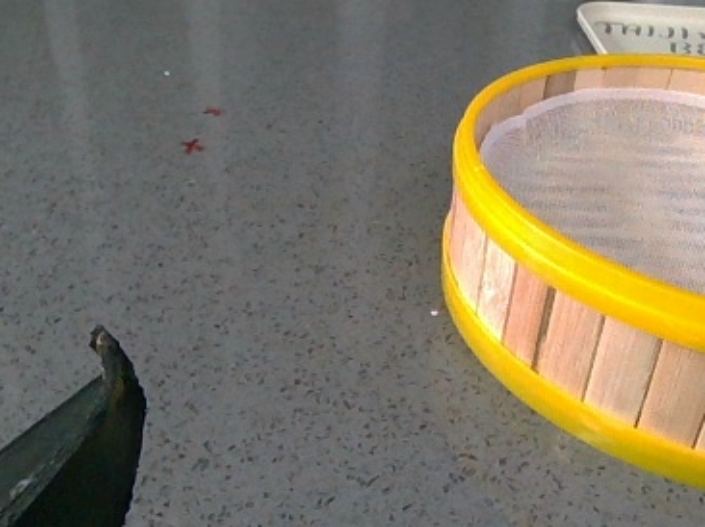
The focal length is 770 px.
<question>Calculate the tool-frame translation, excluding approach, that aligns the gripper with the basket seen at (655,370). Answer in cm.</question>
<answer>right 7.1 centimeters, down 8.2 centimeters</answer>
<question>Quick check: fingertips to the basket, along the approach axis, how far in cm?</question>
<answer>10.0 centimeters</answer>
